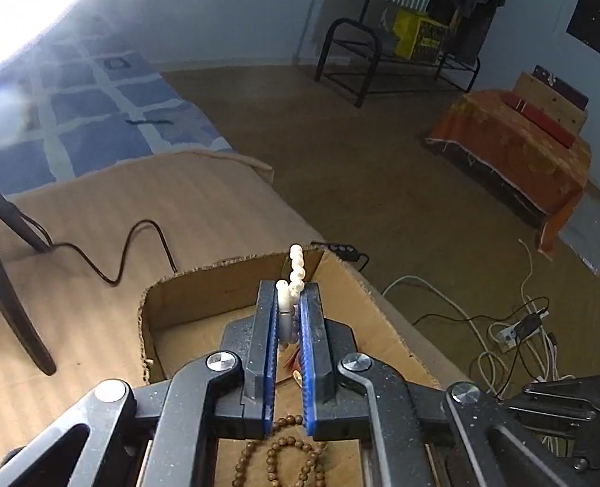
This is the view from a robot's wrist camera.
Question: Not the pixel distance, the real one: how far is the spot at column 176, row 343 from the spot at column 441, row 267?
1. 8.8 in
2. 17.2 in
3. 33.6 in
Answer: 3

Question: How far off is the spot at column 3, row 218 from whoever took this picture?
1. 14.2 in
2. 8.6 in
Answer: 2

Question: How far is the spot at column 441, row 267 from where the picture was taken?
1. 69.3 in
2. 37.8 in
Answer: 2

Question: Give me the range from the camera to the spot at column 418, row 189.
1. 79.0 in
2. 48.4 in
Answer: 2

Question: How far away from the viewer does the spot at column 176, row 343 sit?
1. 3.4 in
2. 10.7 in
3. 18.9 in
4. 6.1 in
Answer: 2

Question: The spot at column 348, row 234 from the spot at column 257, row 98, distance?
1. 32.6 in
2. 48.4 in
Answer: 1

